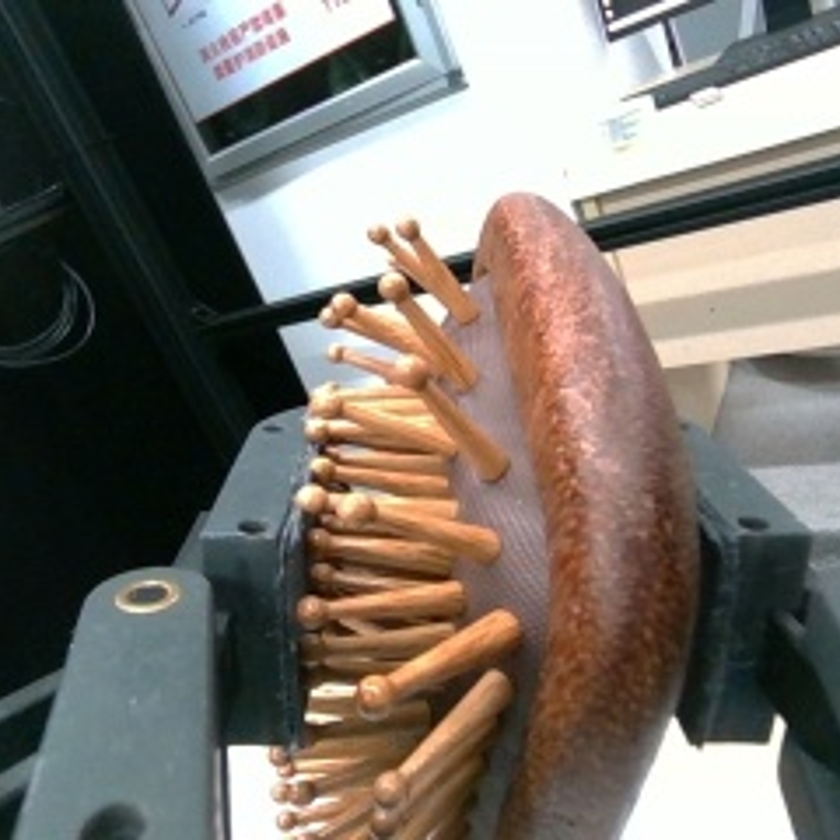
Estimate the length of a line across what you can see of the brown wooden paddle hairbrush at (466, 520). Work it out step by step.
Real size ≈ 4.1 cm
Endpoints: (301, 505), (695, 542)
Size in the image = √((695 − 301)² + (542 − 505)²) = 396 px
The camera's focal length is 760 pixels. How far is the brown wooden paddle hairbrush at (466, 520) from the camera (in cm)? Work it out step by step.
Depth = focal length × real size ÷ size in the image = 760 × 4.1 ÷ 396 = 7.9 cm
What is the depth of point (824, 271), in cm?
118.3
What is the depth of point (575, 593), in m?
0.07
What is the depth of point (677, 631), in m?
0.07
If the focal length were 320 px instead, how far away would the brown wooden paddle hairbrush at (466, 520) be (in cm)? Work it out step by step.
Depth = focal length × real size ÷ size in the image = 320 × 4.1 ÷ 396 = 3.3 cm
